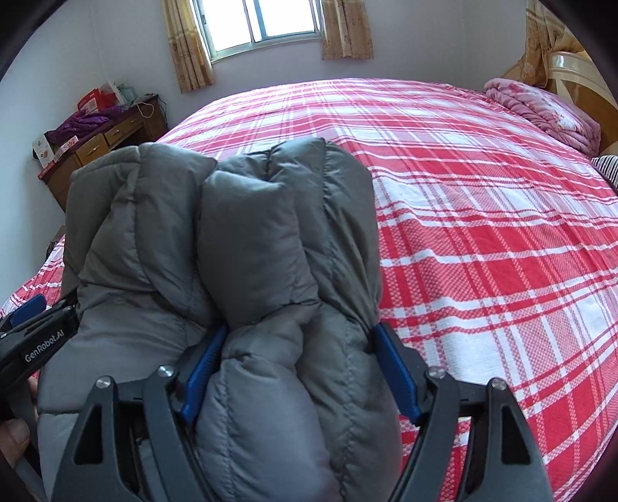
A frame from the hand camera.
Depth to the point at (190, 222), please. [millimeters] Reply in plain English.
In this image, the depth of the point at (190, 222) is roughly 107 millimeters.
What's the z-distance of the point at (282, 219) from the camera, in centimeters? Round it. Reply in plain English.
Looking through the camera, the point at (282, 219) is about 10 centimeters away.
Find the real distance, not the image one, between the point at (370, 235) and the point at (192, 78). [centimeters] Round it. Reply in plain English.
From the point at (370, 235) to the point at (192, 78) it is 202 centimeters.
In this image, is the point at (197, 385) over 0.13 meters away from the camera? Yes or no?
no
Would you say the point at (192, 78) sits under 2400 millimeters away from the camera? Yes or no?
yes
